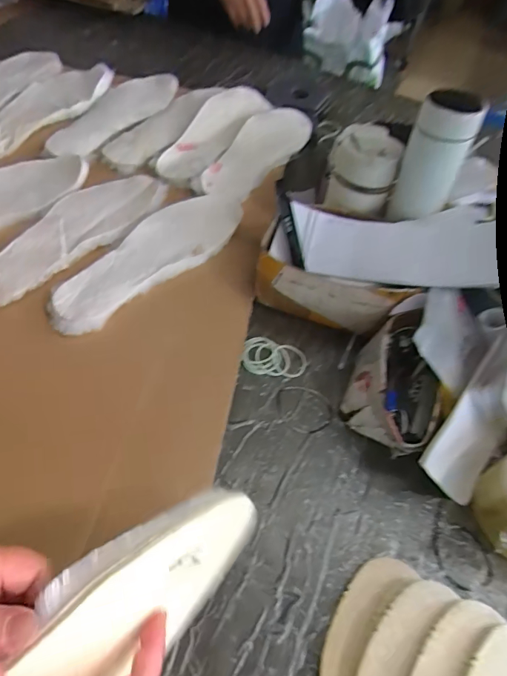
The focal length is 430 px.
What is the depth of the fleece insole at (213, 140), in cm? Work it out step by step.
Edges: (162, 177), (254, 89)
Real size ≈ 21.0 cm
Apparent size = sqrt((254 - 162)^2 + (177 - 89)^2) = 127 px
Distance from the camera = focal length * real size / apparent size = 430 * 21.0 / 127 = 71.1 cm
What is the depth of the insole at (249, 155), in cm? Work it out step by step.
Edges: (207, 194), (296, 109)
Real size ≈ 20.2 cm
Apparent size = sqrt((296 - 207)^2 + (194 - 109)^2) = 123 px
Distance from the camera = focal length * real size / apparent size = 430 * 20.2 / 123 = 70.6 cm
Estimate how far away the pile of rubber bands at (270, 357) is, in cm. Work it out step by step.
Edges: (242, 353), (307, 366)
Real size ≈ 7.9 cm
Apparent size = sqrt((307 - 242)^2 + (366 - 353)^2) = 66 px
Distance from the camera = focal length * real size / apparent size = 430 * 7.9 / 66 = 51.5 cm
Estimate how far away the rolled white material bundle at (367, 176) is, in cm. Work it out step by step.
Edges: (375, 124), (345, 214)
Real size ≈ 12.4 cm
Apparent size = sqrt((375 - 345)^2 + (214 - 124)^2) = 95 px
Distance from the camera = focal length * real size / apparent size = 430 * 12.4 / 95 = 56.1 cm
